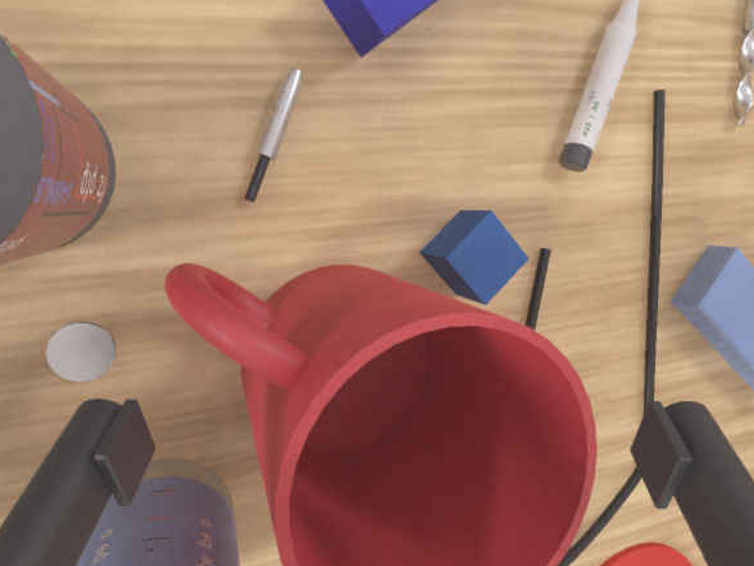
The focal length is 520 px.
For alignment with the mug, what lateral step should the arm take?
=> About 0.5cm to the right, I think.
Quick one: fingertip distance to the coin at pixel x=81, y=351?
=> Something like 13.5cm.
distance left right from fingers to the plug?
=> Maybe 4.4cm to the left.
Which of these is nearer to the robot's fingertips: the marker or the block at pixel x=475, y=255?
=> The block is the nearer one.
Tell the distance of the fingers tips to the surface at x=144, y=99.
=> The gap is 14.9cm.
if the hand moves 3cm straight ahead, does it still fall short of the mug
=> Yes.
